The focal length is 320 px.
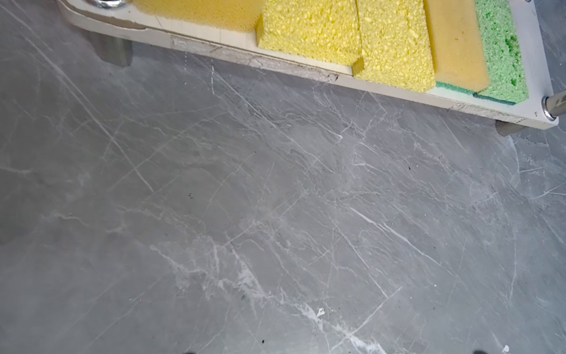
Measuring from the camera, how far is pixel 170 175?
24.9cm

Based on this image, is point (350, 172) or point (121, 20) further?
point (350, 172)

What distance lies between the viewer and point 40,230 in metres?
0.218

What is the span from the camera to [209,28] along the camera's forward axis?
21.3 cm

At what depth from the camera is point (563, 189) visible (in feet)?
1.444

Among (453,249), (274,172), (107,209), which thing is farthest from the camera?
(453,249)

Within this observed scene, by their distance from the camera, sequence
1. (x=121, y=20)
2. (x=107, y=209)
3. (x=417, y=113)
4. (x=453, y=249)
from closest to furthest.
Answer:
(x=121, y=20) → (x=107, y=209) → (x=453, y=249) → (x=417, y=113)

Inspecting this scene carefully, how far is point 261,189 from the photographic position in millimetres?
269

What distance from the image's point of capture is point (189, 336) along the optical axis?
229 mm

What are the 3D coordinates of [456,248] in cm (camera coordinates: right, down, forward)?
(19.8, 7.6, 33.2)

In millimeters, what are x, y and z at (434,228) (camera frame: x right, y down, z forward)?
(168, 53, 327)

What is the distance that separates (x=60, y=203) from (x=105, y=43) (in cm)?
10.1

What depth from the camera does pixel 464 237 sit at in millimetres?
340

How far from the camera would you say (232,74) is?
28.4cm

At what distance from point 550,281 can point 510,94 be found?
0.881 ft

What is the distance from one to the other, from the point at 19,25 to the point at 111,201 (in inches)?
4.74

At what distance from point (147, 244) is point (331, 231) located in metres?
0.143

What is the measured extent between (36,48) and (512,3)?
0.489 metres

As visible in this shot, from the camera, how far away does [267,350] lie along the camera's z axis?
0.242m

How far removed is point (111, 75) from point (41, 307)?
0.146m

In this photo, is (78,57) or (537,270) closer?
(78,57)

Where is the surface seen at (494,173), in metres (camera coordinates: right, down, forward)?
(0.284, -0.005, 0.385)

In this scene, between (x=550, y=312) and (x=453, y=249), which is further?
(x=550, y=312)
